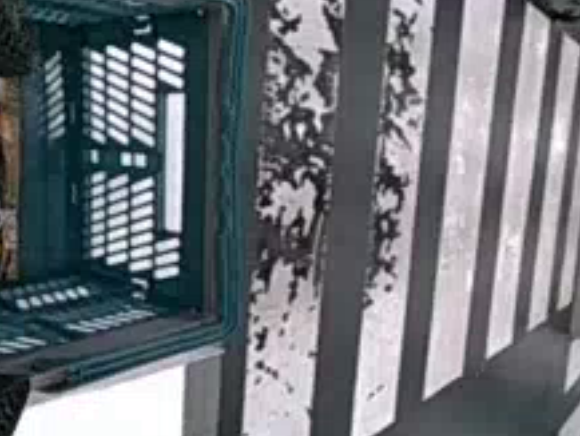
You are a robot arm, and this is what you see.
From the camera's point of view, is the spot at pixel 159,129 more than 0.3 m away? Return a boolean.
True
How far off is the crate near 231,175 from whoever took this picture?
It's roughly 0.34 m from the lens.
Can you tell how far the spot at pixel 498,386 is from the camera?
4.16 m, roughly.
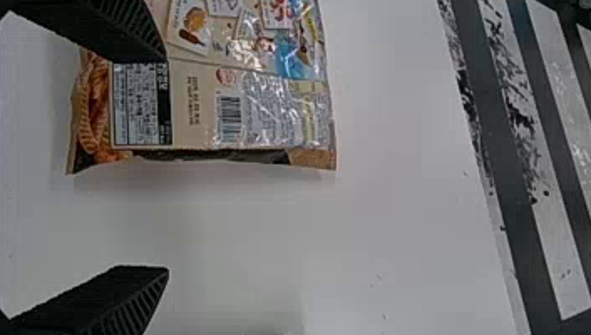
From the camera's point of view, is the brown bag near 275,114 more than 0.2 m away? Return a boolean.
True
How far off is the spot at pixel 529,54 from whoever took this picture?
It's roughly 2.54 m from the lens.
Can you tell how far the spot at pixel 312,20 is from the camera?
0.33 m, roughly.
